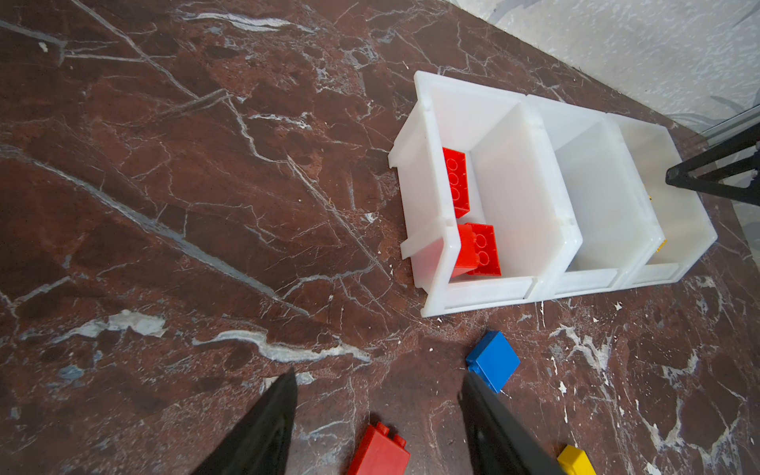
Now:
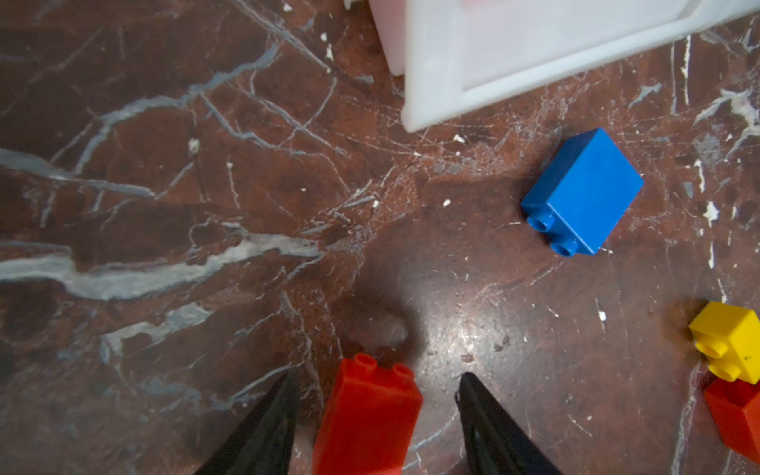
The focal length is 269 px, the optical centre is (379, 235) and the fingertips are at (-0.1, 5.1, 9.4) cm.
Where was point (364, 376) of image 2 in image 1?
[383, 434]
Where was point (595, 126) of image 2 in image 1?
[500, 328]
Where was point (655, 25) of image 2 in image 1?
[516, 299]
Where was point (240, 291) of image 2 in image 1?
[330, 371]
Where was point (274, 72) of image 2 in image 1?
[369, 275]
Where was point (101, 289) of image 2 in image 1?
[272, 353]
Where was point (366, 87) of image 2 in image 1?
[403, 289]
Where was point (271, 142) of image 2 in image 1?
[361, 303]
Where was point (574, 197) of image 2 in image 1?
[488, 361]
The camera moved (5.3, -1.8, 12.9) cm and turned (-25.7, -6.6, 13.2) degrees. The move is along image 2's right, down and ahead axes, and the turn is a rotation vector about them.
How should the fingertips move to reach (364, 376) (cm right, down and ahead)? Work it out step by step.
In image 1: (383, 434)
Lens distortion: small, but non-square pixels can throw off triangulation
Depth ≈ 9.9 cm
Right of the camera ≈ -0.5 cm
Down from the camera ≈ 4.9 cm
Offset = (right, down, depth) - fingertips = (-0.5, 4.9, 9.9) - (-0.1, 5.1, 9.4) = (-0.4, -0.2, 0.5) cm
If I closed now, would that point be between the fingertips? maybe
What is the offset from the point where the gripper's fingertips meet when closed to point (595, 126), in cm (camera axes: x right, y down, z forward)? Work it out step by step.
In image 1: (500, 328)
Lens distortion: small
Corrected for the turn = (500, 328) rotated by (25.7, 6.6, -13.2) degrees = (540, 172)
Shift in x = 540 - 595 = -55 px
Pixels from centre = 540 - 379 = 161 px
Depth = (focal length × move right - pixels from centre × move ahead) / shift = (269 × 5.3 - 161 × 12.9) / (-55) = (1425.7 - 2076.9) / (-55) = -651.2 / (-55) = 11.8 cm
Right of the camera ≈ 9.5 cm
Down from the camera ≈ -4.5 cm
Offset = (right, down, depth) - fingertips = (9.5, -4.5, 11.8) - (-0.1, 5.1, 9.4) = (9.6, -9.6, 2.4) cm
If I closed now, would that point be between the fingertips? no
